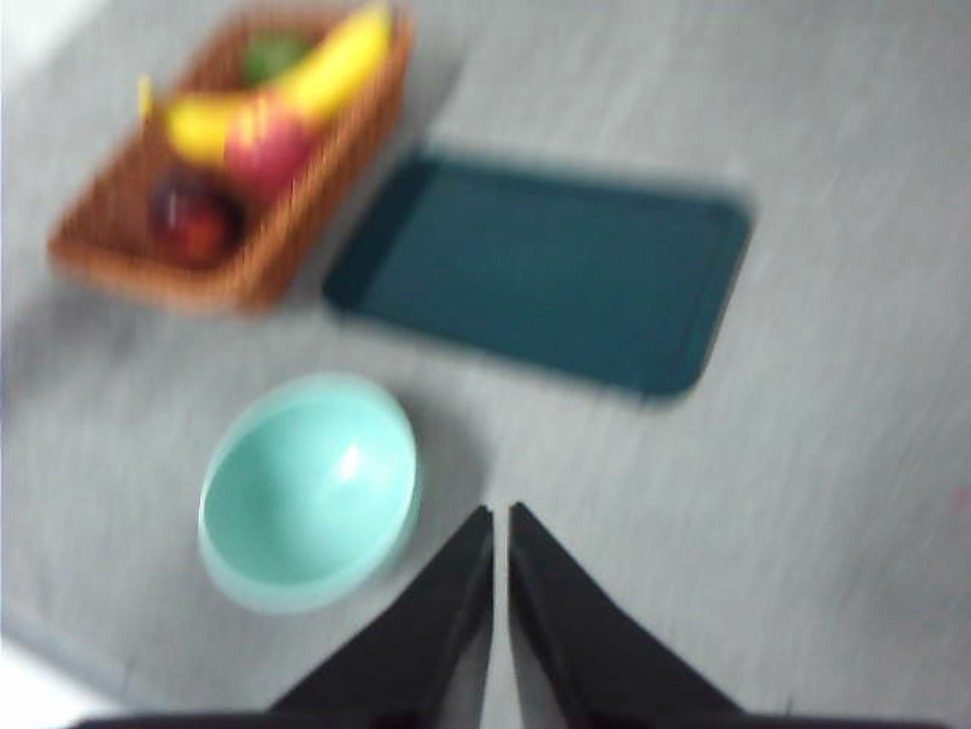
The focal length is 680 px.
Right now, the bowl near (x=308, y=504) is 31.1 centimeters from the gripper tips.
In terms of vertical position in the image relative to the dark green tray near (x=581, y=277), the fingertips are further down.
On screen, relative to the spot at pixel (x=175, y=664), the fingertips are higher.
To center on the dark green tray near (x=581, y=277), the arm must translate right.
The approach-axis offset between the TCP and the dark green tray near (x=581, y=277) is 33.2 centimeters.
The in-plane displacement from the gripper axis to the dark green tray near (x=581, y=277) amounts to 5.5 centimeters to the right and 3.7 centimeters down.
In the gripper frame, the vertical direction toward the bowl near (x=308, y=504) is down.
